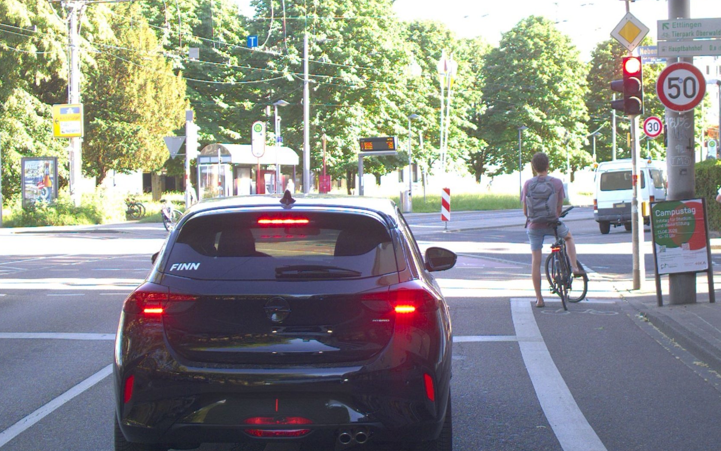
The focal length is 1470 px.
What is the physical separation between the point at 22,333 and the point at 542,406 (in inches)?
255

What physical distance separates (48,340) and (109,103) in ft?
167

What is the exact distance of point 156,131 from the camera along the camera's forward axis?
209ft

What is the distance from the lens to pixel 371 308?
6.96 meters

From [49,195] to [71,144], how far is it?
5465 millimetres

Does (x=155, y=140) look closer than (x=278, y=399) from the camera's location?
No

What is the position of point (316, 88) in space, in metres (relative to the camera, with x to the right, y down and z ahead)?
(-2.21, -6.82, 74.14)

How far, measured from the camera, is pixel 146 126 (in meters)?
62.9

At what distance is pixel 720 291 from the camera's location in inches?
793

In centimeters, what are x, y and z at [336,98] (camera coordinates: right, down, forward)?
(-124, -650, 7585)

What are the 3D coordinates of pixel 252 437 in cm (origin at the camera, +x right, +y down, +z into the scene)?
(-50, 98, 688)

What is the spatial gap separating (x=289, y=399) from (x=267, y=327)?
0.35 m

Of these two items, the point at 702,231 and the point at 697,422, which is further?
the point at 702,231

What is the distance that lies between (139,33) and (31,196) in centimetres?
836

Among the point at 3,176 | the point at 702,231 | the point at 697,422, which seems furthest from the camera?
the point at 3,176

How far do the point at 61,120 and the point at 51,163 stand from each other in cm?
500

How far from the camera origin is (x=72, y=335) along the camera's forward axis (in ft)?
47.7

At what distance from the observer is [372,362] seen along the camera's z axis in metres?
6.95

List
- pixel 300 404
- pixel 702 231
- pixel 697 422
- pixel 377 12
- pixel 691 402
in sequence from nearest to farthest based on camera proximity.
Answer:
pixel 300 404 → pixel 697 422 → pixel 691 402 → pixel 702 231 → pixel 377 12

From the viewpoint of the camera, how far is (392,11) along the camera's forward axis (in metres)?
75.7

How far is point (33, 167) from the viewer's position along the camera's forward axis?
59.9 meters

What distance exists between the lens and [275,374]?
6935 millimetres
